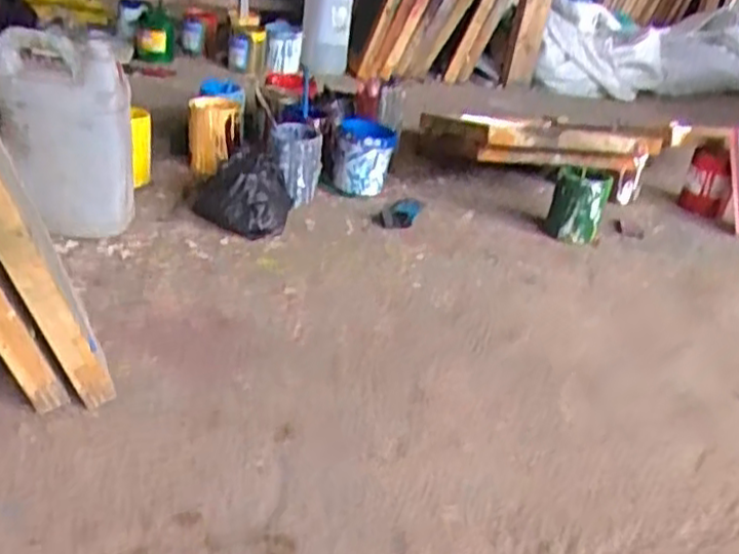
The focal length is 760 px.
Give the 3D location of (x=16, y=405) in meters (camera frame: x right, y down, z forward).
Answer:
(-0.394, 0.144, 0.850)

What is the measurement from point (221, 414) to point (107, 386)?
0.437 feet

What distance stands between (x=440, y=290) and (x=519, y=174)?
1.886 ft

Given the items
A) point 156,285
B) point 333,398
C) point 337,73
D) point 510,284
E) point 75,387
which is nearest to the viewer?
point 75,387

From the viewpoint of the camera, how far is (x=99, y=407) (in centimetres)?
87.4

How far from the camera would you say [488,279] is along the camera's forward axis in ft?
4.163

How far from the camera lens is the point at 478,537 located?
0.794m

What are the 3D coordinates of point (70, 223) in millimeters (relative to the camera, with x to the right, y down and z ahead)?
(-476, -86, 1212)

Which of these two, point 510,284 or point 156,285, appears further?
point 510,284

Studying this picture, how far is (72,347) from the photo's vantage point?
0.822m

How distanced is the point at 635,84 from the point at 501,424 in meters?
1.702

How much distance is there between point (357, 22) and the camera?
84.83 inches

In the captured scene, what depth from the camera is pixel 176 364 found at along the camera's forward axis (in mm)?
955

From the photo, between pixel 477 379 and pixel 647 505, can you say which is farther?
pixel 477 379

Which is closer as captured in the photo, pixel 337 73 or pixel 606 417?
pixel 606 417

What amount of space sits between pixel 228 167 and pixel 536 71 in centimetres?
132.0

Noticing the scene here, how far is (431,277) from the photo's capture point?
49.65 inches

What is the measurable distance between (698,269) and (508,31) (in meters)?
1.085

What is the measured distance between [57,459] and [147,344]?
219 millimetres

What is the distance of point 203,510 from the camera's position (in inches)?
30.54

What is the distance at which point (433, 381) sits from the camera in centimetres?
99.9

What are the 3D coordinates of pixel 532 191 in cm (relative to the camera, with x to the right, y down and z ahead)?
(34.4, -18.1, 161.3)

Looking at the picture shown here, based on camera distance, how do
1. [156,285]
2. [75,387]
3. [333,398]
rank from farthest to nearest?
1. [156,285]
2. [333,398]
3. [75,387]
